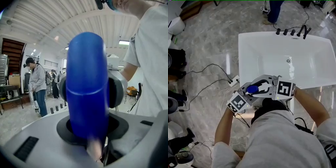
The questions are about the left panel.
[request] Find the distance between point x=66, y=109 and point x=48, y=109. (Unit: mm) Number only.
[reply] 1314
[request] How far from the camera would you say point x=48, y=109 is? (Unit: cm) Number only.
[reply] 160.2
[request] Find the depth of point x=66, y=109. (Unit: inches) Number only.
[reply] 35.5
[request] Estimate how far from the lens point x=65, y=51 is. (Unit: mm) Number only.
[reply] 2994
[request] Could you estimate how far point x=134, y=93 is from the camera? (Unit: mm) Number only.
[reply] 2255
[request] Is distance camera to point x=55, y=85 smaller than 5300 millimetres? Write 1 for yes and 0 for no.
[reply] 1
